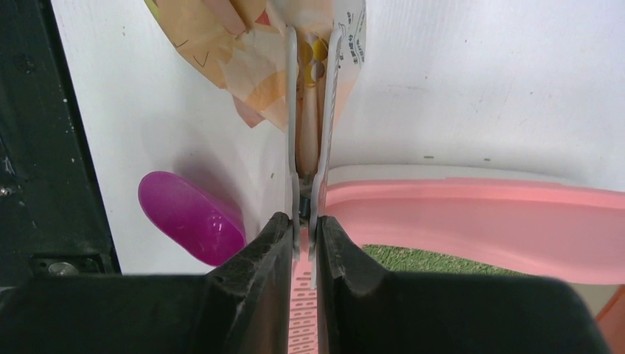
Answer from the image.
What is the depth value of the box located at (480, 222) (mm)? Digits only. -> 231
What distance is the surface at (410, 293) from the camera at (mm)? Digits only. -> 32
The box located at (480, 222) to the surface at (386, 155), how far (mm)? Digits only. -> 112
How far away does the surface at (386, 155) sit from the point where this was shot (mm)? Digits only. -> 316
